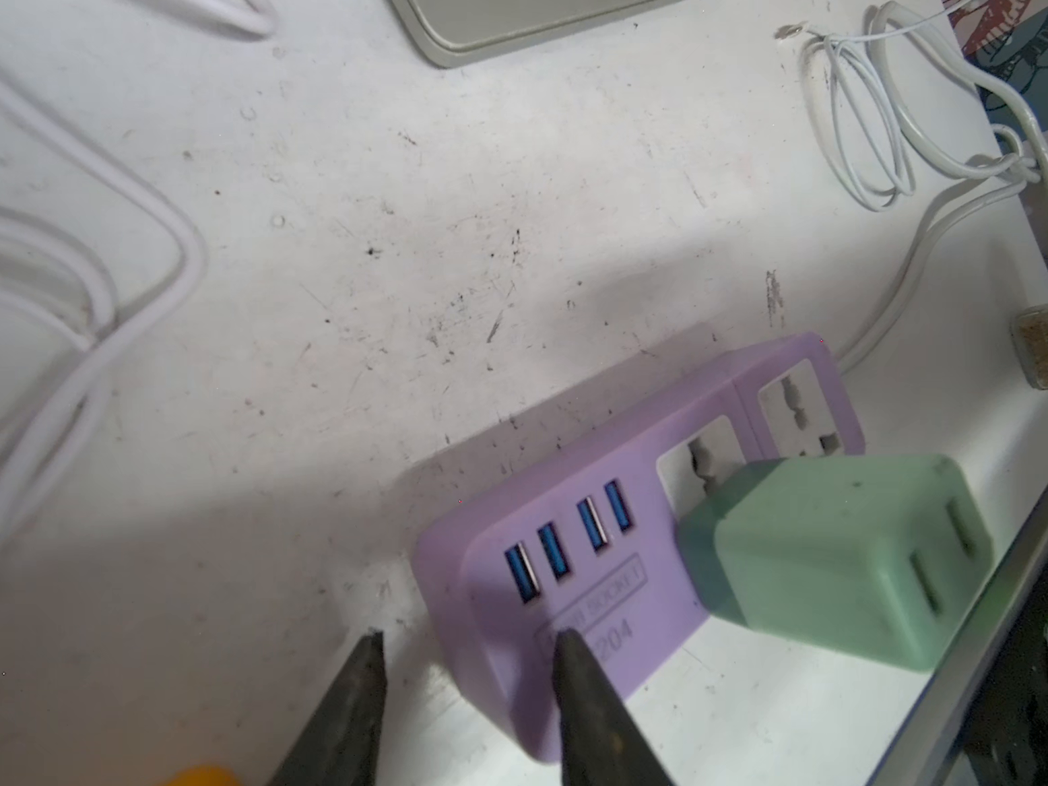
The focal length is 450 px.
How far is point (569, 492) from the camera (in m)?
0.108
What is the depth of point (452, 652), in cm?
11.1
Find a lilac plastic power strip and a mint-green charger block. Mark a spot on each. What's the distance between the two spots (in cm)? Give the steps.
Lilac plastic power strip: at (550, 557), depth: about 10.5 cm
Mint-green charger block: at (838, 553), depth: about 8.6 cm
Difference in the image plane: about 5.1 cm
Depth difference = 10.5 - 8.6 = 1.9 cm
Straight-line distance = sqrt(difference in the image plane^2 + depth difference^2) = sqrt(5.1^2 + 1.9^2) = 5.4 cm
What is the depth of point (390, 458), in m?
0.122
